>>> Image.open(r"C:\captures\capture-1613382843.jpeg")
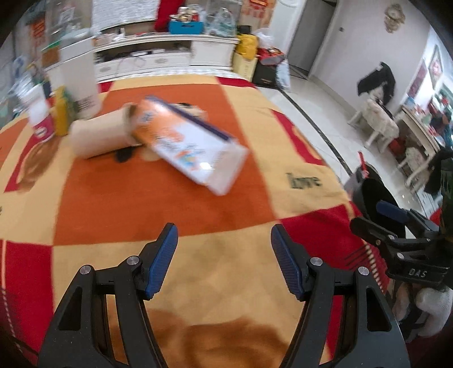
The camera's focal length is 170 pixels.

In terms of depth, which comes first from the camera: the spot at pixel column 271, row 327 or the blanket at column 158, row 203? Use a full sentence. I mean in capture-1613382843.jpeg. Checking the spot at pixel column 271, row 327 against the blanket at column 158, row 203, the one with less depth is the spot at pixel column 271, row 327.
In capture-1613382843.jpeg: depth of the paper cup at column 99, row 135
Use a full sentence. The camera is separated from the paper cup at column 99, row 135 by 141 millimeters.
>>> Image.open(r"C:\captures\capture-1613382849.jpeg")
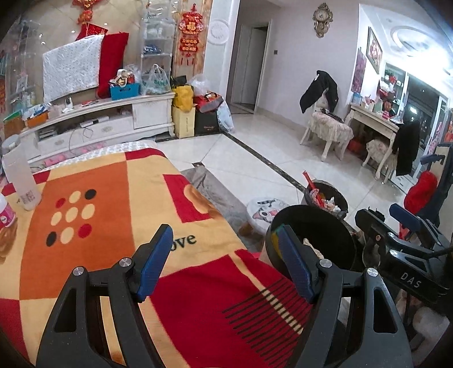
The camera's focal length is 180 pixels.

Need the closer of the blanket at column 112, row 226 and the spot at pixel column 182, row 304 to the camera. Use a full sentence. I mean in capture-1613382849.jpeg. Between the blanket at column 112, row 226 and the spot at pixel column 182, row 304, the one that comes first in depth is the spot at pixel column 182, row 304.
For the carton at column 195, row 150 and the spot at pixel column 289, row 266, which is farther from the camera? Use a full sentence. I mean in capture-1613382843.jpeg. Comparing the spot at pixel column 289, row 266 and the carton at column 195, row 150, the more distant object is the carton at column 195, row 150.
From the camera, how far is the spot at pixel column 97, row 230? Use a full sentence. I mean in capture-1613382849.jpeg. The depth at the spot at pixel column 97, row 230 is 224 millimeters.
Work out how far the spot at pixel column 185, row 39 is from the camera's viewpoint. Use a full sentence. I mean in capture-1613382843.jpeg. By my estimate, the spot at pixel column 185, row 39 is 1074 millimeters from the camera.
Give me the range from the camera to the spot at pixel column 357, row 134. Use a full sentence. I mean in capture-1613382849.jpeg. Along the camera's viewing axis, the spot at pixel column 357, row 134 is 2405 millimeters out.
